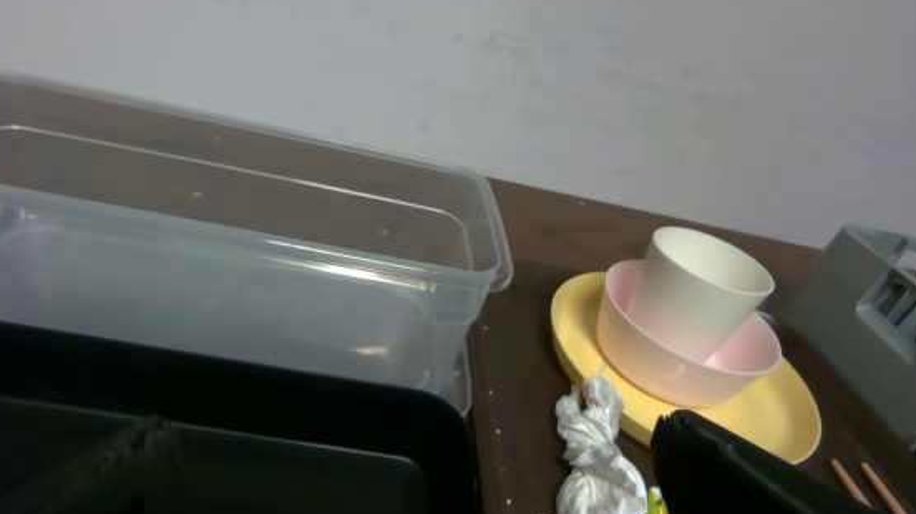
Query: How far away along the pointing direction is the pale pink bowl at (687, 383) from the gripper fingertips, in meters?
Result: 0.196m
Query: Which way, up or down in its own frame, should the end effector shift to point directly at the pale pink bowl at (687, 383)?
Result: down
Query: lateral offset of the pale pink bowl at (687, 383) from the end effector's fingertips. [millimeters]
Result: right: 172mm
